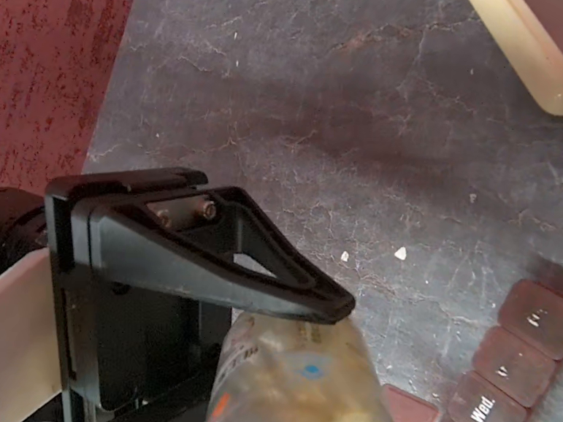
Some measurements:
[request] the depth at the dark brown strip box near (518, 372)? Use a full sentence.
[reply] The depth at the dark brown strip box near (518, 372) is 25 cm.
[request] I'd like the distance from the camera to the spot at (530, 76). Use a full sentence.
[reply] Seen from the camera, the spot at (530, 76) lies at a depth of 29 cm.
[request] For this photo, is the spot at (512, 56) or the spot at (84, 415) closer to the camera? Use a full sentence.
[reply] Between the spot at (512, 56) and the spot at (84, 415), the lens is nearest to the spot at (84, 415).
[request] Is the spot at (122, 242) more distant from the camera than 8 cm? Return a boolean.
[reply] True
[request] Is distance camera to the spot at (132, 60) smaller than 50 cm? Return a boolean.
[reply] False
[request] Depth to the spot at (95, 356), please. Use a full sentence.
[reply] The spot at (95, 356) lies at roughly 17 cm from the camera.
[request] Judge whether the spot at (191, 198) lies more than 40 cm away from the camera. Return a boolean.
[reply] False
